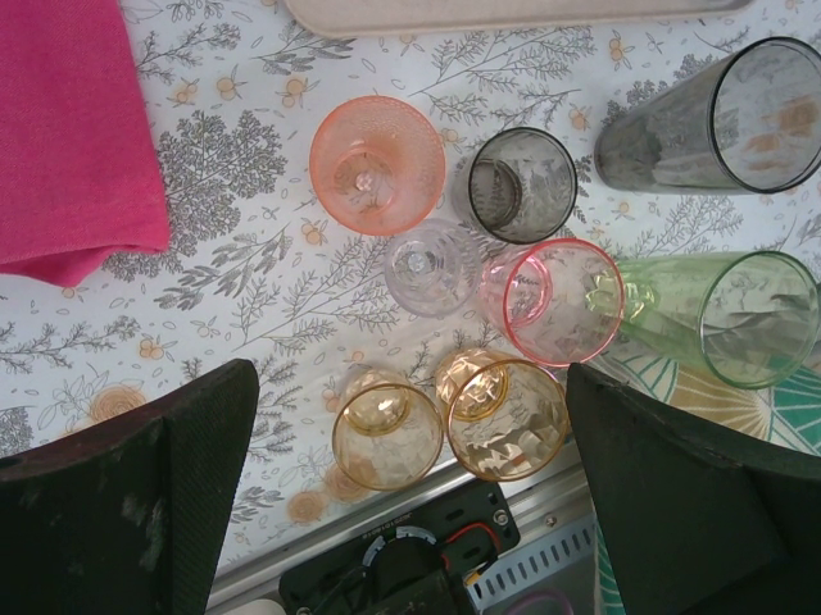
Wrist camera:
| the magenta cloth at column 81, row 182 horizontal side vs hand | left |
